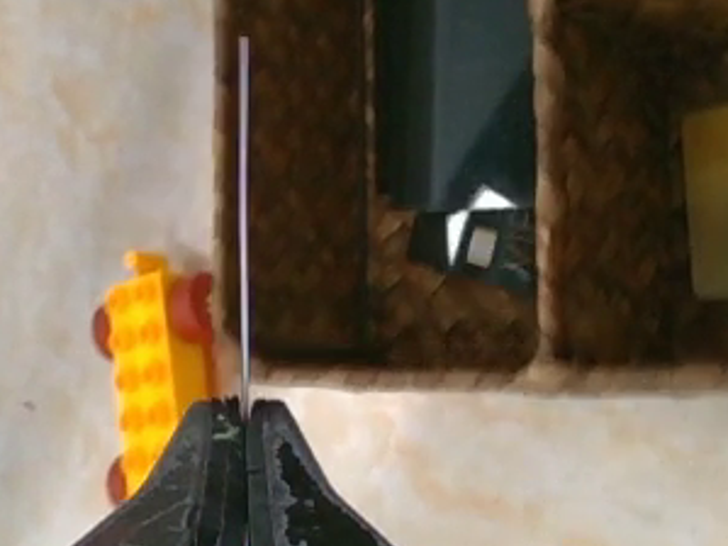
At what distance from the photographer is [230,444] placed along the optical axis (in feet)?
0.392

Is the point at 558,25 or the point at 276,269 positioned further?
the point at 276,269

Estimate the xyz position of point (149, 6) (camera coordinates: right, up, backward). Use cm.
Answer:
(-9.6, 11.8, -46.0)

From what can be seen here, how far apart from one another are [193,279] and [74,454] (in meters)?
0.126

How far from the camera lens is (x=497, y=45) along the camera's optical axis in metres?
0.339

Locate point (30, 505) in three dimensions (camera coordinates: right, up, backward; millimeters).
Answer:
(-160, -111, -491)

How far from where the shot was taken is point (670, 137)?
1.025 ft

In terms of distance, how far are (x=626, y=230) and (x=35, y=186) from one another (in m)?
0.318

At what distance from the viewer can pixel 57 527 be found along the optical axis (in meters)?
0.478

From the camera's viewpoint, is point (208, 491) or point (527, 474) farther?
point (527, 474)

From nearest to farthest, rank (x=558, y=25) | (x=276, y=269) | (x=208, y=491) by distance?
(x=208, y=491)
(x=558, y=25)
(x=276, y=269)

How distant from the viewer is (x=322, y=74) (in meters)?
0.357

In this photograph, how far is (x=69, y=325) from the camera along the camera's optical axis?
1.575 feet

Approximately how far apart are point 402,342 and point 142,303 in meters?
0.110

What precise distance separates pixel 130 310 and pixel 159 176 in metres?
0.067

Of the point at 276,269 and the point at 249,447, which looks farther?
the point at 276,269

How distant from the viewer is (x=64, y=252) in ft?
1.596

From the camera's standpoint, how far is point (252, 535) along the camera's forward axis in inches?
3.86

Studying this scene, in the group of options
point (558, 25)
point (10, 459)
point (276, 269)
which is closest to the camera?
point (558, 25)

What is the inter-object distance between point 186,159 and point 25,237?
11.6 cm

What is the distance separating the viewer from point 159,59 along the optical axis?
0.453m

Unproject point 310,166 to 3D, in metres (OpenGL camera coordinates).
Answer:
(-0.019, 0.035, -0.347)

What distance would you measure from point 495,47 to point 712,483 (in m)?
0.146
